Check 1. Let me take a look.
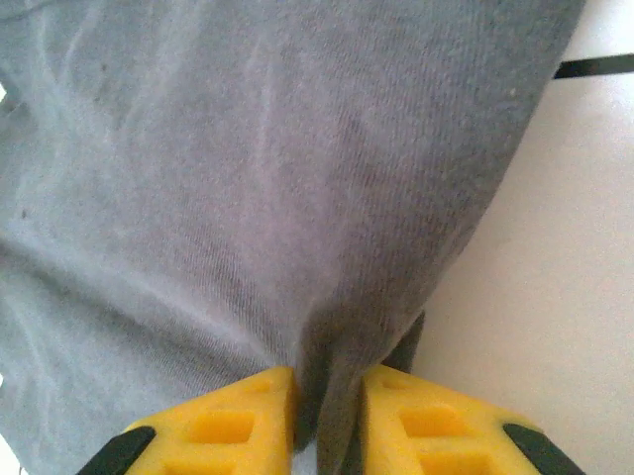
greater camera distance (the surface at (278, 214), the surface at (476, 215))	The surface at (278, 214).
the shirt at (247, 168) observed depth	5.0 in.
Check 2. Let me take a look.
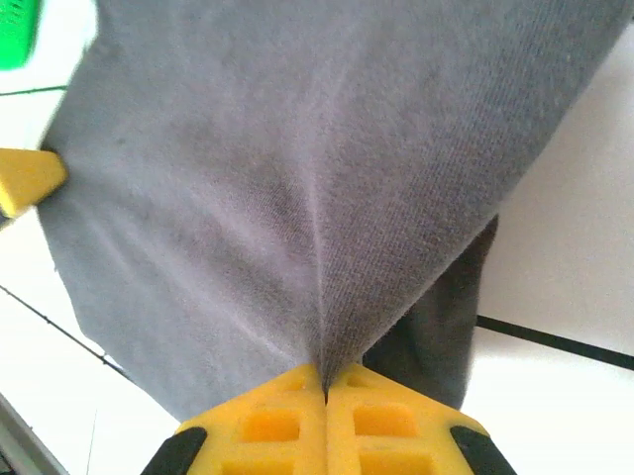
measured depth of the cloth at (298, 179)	5.5 in.
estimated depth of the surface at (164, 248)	7.1 in.
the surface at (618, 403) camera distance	4.4 in.
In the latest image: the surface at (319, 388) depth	3.0 in.
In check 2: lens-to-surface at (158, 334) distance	7.6 in.
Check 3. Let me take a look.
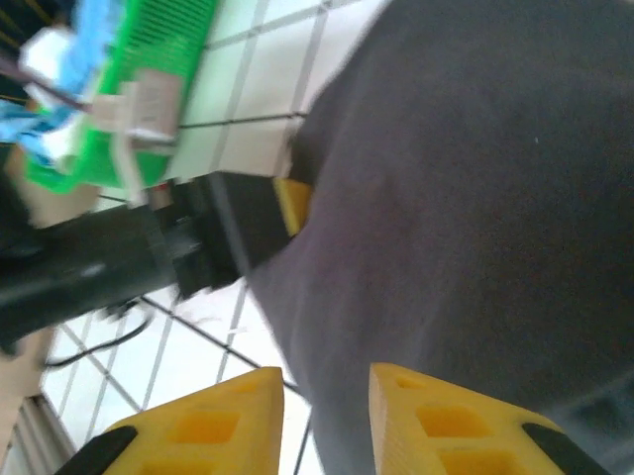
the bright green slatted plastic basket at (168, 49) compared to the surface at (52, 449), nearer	The bright green slatted plastic basket at (168, 49).
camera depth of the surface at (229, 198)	8.3 in.
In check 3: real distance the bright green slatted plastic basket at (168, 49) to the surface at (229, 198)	12.0 in.
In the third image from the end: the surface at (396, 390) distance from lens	3.0 in.
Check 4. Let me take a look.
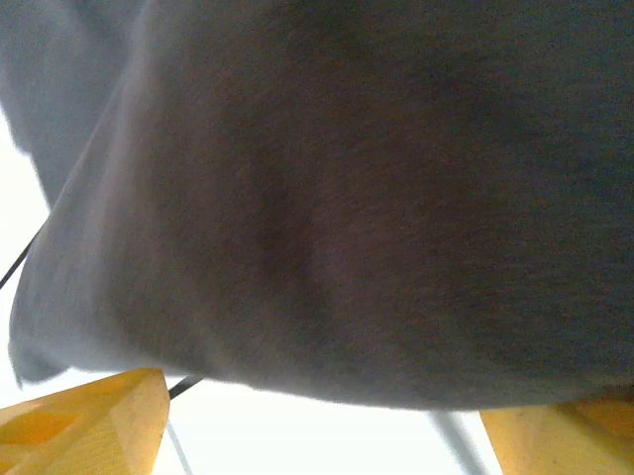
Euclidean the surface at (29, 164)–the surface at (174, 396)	5.4 in.
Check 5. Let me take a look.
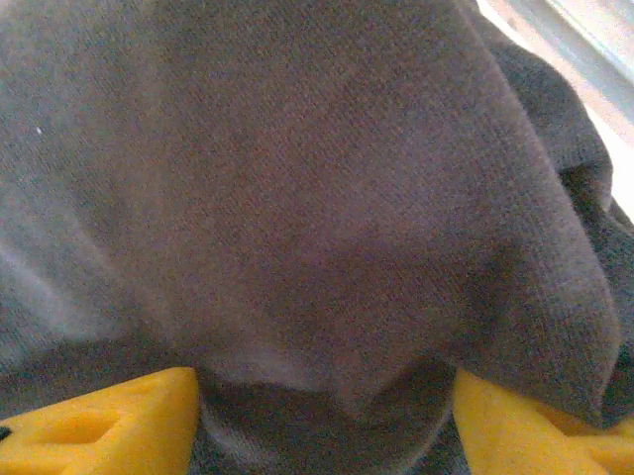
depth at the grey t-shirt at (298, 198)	3.0 in.
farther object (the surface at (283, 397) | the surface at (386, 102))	The surface at (283, 397).
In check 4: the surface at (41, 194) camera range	7.3 in.
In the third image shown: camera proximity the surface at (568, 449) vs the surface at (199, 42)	The surface at (568, 449).
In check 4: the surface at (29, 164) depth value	7.5 in.
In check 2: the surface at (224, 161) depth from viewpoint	6.5 in.
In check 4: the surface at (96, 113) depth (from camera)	6.3 in.
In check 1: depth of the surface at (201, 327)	5.3 in.
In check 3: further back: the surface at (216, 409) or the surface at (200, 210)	The surface at (200, 210).
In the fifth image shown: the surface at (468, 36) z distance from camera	2.7 in.
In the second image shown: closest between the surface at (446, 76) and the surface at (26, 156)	The surface at (446, 76).
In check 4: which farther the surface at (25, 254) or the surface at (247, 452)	The surface at (25, 254).
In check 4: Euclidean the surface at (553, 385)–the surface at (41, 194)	8.5 in.
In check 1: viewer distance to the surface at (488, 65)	3.3 in.
